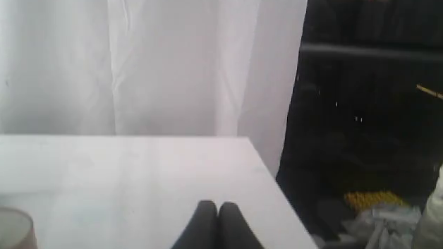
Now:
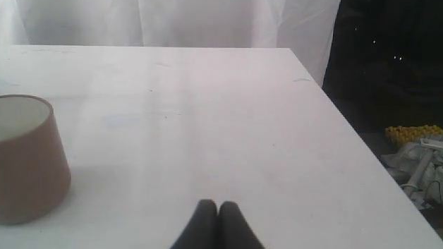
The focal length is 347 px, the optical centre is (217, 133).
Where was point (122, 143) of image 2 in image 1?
[91, 241]
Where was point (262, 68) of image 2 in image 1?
[223, 158]
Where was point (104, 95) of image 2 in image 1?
[76, 189]
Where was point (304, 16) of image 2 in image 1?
[260, 108]
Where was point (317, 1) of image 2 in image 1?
[270, 96]
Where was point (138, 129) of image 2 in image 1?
[107, 225]
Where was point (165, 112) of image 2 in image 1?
[133, 206]
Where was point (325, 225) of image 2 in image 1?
out of view
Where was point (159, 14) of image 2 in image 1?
[131, 106]
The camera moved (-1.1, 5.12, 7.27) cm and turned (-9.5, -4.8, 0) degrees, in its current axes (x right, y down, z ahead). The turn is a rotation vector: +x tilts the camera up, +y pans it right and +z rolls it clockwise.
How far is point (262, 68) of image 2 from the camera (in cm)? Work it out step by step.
Match in image 1: (223, 158)
Lens distortion: small
Without the rotation = (223, 158) rotated by (9.5, 4.8, 0) degrees = (252, 100)
Shift in y = 100 - 68 = 32 px
Pixels from centre = 100 - 133 = -33 px
Depth = (focal length · move down - pixels from centre · move ahead) / shift = (347 · 5.12 - (-33) · 7.27) / 32 = (1776.64 - (-239.91)) / 32 = 2016.55 / 32 = 63.0 cm
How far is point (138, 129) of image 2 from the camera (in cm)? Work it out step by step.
Match in image 1: (107, 225)
Lens distortion: small
Without the rotation = (107, 225) rotated by (9.5, 4.8, 0) degrees = (141, 164)
Shift in y = 164 - 129 = 35 px
Pixels from centre = 164 - 133 = 31 px
Depth = (focal length · move down - pixels from centre · move ahead) / shift = (347 · 5.12 - 31 · 7.27) / 35 = (1776.64 - 225.37) / 35 = 1551.27 / 35 = 44.3 cm
